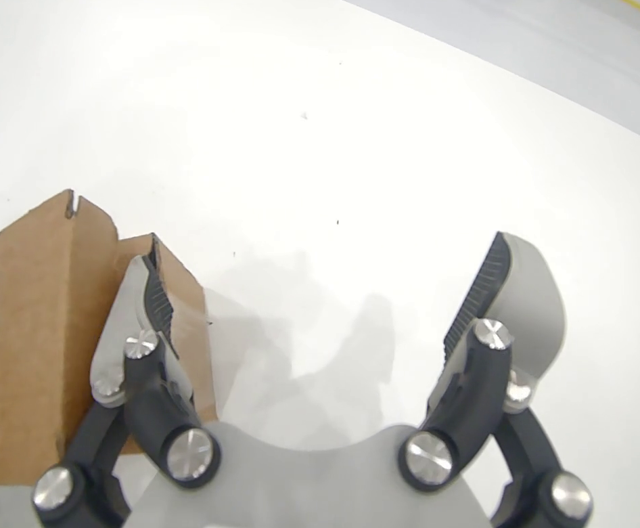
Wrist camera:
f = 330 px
Depth estimate for the spot at (306, 9), please. I need it in metres. A rough figure will do. Tell me briefly. Around 0.33 m.
Depth estimate for the spot at (329, 204), please. I need it in metres. A rough figure will do. Tell me briefly. Around 0.24 m.
Depth estimate for the spot at (527, 217), please. I need it in metres. A rough figure will do. Tell me briefly. Around 0.27 m.
Depth estimate for the spot at (291, 386), please. I need it in metres. A rough figure will do. Tell me briefly. Around 0.20 m.
Depth estimate for the spot at (401, 265), please. I need it in metres. A rough figure will do. Tell me briefly. Around 0.24 m.
Depth estimate for the spot at (601, 330), please. I need it in metres. A rough figure will do. Tell me briefly. Around 0.24 m.
How distant is the spot at (401, 265) from the spot at (291, 386)? I need it in metres. A rough figure will do. Tell me briefly. I get 0.11 m.
What's the distance to the spot at (239, 350) from the camera position? I need it in metres. A rough figure will do. Tell me briefly. About 0.20 m from the camera.
